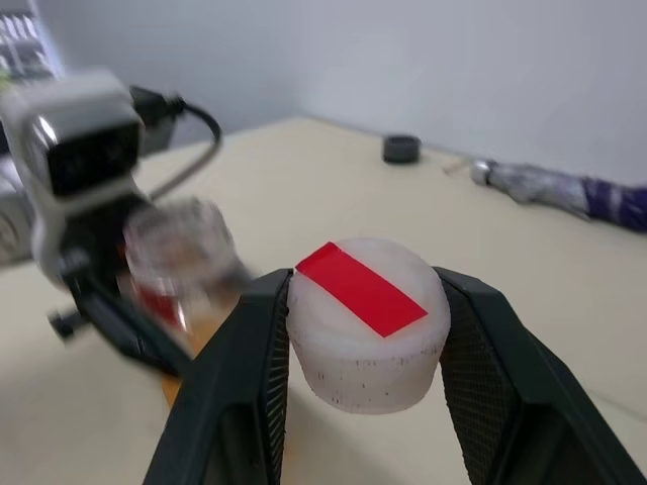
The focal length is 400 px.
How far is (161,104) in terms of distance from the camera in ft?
0.71

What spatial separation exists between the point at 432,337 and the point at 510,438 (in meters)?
0.02

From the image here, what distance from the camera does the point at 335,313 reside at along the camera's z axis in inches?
3.25

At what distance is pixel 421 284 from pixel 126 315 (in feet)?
0.43

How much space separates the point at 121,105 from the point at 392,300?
162 millimetres

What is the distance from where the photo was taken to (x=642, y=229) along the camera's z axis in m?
0.45

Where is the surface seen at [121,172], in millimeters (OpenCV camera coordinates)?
(-97, -34, 196)

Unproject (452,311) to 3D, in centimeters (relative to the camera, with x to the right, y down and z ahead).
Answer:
(2.8, 1.5, 8.4)

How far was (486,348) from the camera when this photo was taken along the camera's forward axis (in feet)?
0.22

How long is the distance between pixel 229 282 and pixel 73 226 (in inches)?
3.60

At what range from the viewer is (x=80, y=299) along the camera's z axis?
0.18 metres

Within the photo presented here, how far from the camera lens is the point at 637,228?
45.7cm

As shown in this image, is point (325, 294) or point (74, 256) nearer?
point (325, 294)

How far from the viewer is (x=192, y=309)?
0.16m

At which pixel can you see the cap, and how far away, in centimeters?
[367,320], 8.0 centimeters

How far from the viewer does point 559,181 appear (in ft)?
1.67

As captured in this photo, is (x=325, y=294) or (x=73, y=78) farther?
(x=73, y=78)

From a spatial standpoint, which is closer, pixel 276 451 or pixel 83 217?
pixel 276 451
